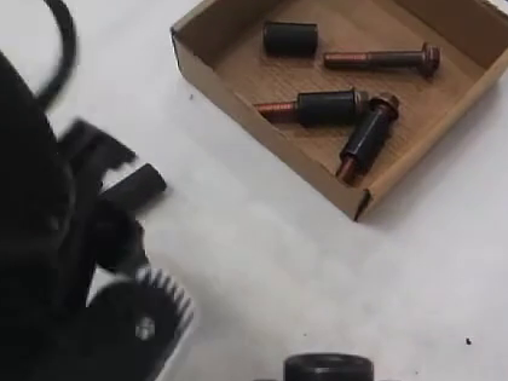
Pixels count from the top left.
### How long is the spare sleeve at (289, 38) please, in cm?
Around 3.4 centimeters long.

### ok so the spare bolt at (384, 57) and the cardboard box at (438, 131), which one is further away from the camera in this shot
Looks like the spare bolt.

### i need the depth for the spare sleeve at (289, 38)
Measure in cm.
It's about 37.8 centimeters away.

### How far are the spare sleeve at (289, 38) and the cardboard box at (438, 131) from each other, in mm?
119 millimeters or so.

